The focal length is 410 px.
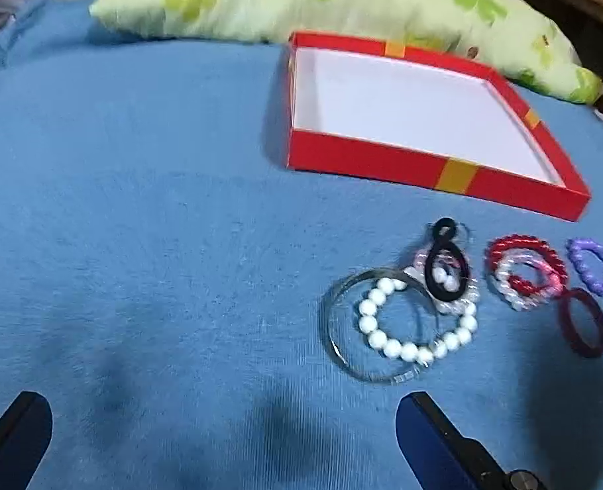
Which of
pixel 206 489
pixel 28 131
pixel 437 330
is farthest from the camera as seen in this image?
pixel 28 131

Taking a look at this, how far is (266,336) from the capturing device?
0.666 feet

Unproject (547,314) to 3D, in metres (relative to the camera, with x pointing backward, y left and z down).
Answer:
(-0.234, -0.168, 0.041)

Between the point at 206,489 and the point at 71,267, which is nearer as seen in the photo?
the point at 206,489

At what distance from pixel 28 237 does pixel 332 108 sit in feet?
0.90

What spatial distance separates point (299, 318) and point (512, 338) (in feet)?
0.43

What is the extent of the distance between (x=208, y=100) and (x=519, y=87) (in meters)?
0.49

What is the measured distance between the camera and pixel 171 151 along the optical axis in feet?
0.97

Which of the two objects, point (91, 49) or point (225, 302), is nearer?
point (225, 302)

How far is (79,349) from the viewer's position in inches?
7.20

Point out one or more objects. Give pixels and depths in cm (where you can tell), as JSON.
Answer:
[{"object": "dark red bangle", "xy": [583, 322]}, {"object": "shallow empty red box", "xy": [421, 173], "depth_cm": 28.9}]

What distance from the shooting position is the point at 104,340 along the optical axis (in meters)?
0.19

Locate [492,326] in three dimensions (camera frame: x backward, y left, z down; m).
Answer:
(-0.223, -0.117, 0.045)

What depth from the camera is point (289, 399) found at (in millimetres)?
185

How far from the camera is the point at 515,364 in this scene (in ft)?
0.69

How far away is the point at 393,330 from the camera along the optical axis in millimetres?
214

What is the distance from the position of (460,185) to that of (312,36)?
28.7cm

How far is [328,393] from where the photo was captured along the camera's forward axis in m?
0.19
